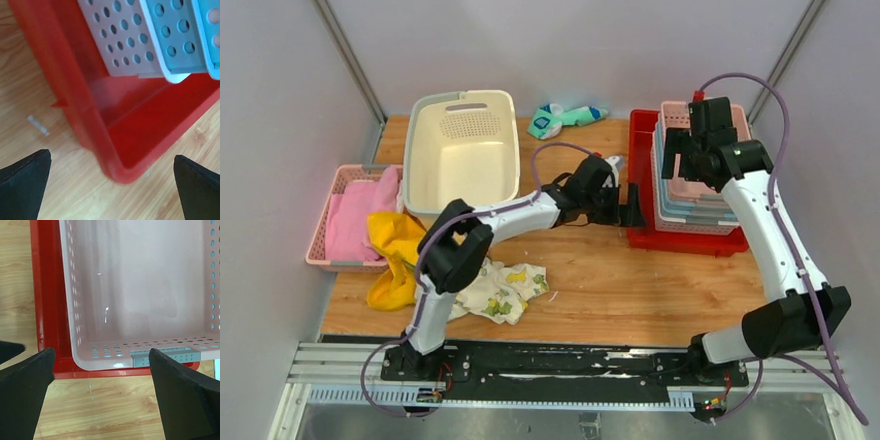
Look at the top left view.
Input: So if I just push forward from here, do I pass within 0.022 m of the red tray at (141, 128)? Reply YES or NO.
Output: NO
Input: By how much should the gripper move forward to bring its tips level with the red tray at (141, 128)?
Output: About 6.4 cm.
